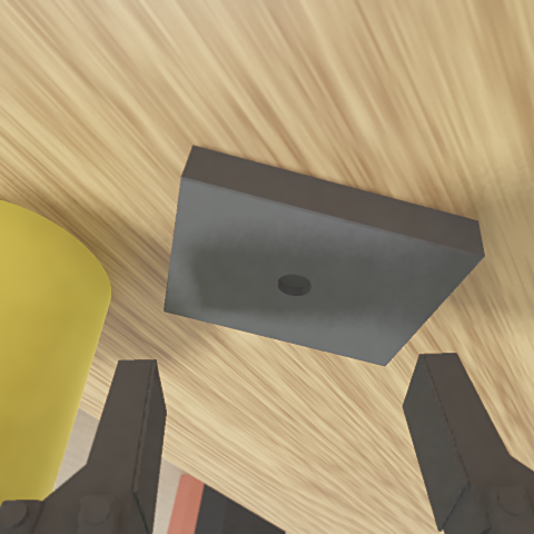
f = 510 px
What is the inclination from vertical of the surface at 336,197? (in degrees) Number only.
0

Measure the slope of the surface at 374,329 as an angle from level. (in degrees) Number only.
0

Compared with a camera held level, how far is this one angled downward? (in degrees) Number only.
40

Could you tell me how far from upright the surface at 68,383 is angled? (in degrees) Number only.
4

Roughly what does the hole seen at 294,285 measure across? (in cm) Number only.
1

